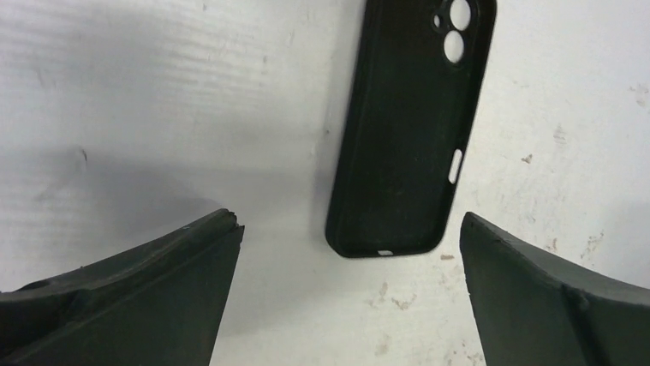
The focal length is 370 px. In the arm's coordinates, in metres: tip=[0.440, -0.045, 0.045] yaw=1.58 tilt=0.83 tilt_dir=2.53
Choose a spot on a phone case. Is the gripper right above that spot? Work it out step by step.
Phone case: pixel (415, 90)
Spot straight below the gripper: (309, 195)
Gap right in the image ≈ 0.058 m
Gap up in the image ≈ 0.048 m
Image right, in the arm's axes = (cos(yaw), sin(yaw)) = (cos(1.58), sin(1.58)) = (-0.009, 1.000)
Image up, in the arm's axes = (-sin(yaw), cos(yaw)) = (-1.000, -0.009)
Move = gap right × image right + gap up × image up = 0.058 × (-0.009, 1.000) + 0.048 × (-1.000, -0.009) = (-0.049, 0.058) m
New position = tip + move = (0.440, -0.045) + (-0.049, 0.058) = (0.391, 0.013) m
Length of the move = √((-0.049)² + 0.058²) = 0.076 m
Lined up (within 0.02 m)? 0.076 ≥ 0.02, so no
